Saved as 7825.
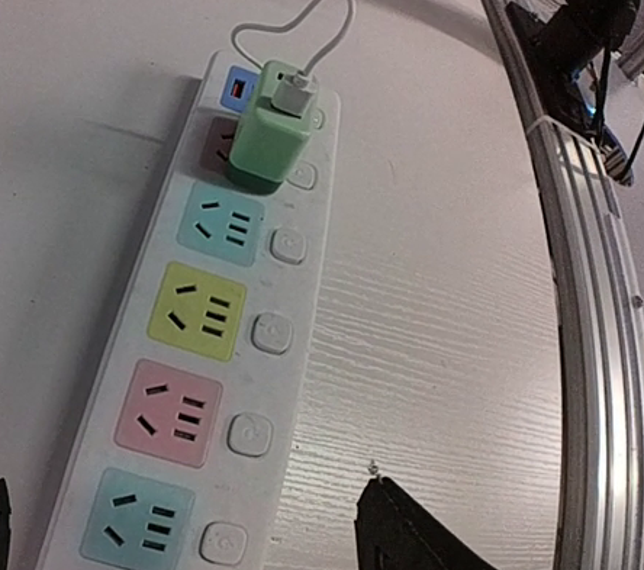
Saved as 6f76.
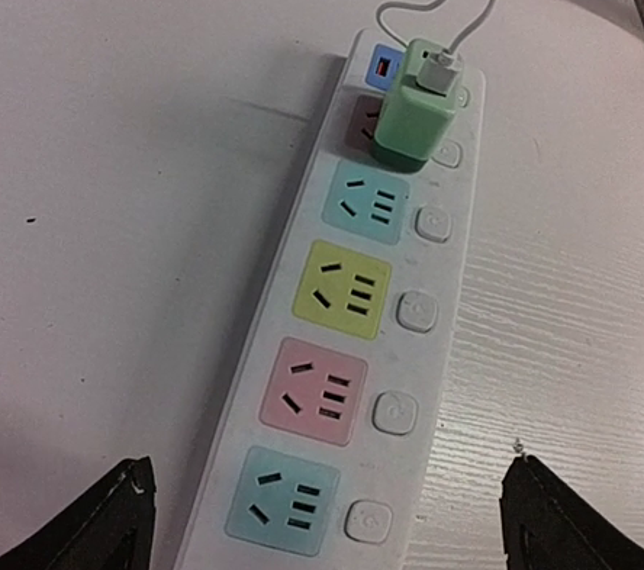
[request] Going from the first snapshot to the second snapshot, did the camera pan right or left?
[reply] Left
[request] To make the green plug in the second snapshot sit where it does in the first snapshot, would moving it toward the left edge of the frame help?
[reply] Yes
